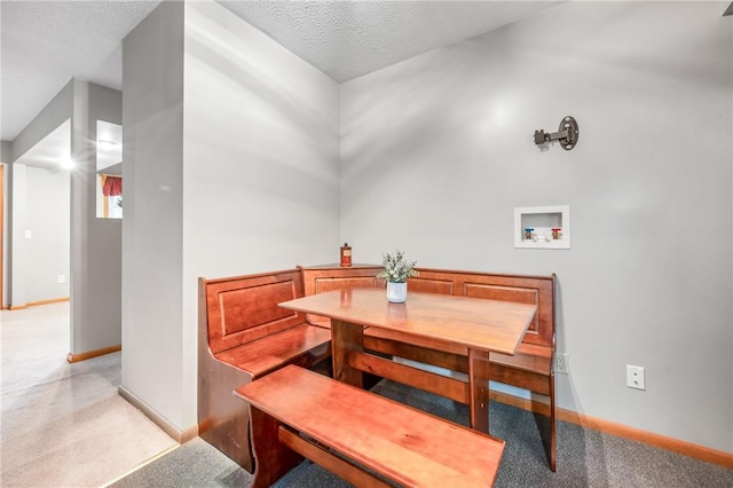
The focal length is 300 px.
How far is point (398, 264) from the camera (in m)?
1.781
